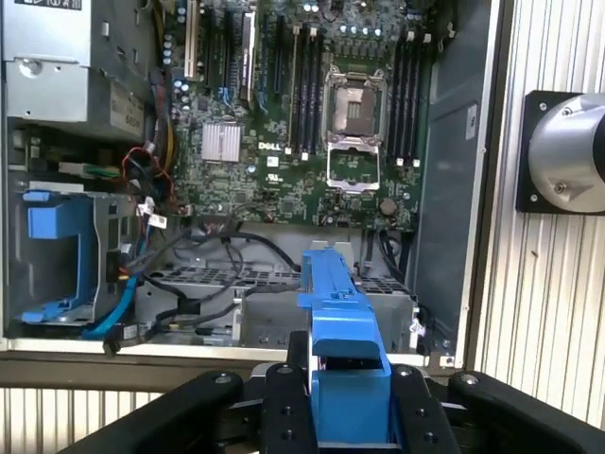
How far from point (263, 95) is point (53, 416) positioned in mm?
511

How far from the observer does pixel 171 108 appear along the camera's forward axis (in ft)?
1.461

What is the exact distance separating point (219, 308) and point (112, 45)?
267mm

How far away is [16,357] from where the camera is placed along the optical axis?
0.306m

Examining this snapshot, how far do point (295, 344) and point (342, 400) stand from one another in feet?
0.106

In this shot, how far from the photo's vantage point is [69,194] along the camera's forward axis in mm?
325

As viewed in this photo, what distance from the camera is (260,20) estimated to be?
0.441 meters

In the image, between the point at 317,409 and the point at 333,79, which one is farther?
the point at 333,79

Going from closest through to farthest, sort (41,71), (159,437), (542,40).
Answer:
(159,437) → (41,71) → (542,40)

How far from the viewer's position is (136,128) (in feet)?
1.325

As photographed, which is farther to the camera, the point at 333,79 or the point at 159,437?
the point at 333,79

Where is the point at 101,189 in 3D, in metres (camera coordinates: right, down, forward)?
(-0.208, -0.044, 0.386)

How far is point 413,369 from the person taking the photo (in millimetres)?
113

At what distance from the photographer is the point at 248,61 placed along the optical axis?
37.8 centimetres

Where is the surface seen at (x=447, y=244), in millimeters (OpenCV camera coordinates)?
(147, 12, 378)

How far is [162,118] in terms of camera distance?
38.0cm

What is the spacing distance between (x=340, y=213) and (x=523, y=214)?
0.261 m

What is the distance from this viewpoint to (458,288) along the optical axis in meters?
0.343

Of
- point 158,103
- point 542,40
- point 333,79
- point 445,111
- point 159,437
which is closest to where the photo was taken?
point 159,437

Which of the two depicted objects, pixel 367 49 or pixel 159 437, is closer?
pixel 159 437

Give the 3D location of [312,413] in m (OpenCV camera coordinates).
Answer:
(0.003, 0.044, 0.091)

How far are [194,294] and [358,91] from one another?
0.306 m

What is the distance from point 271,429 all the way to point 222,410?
0.024m
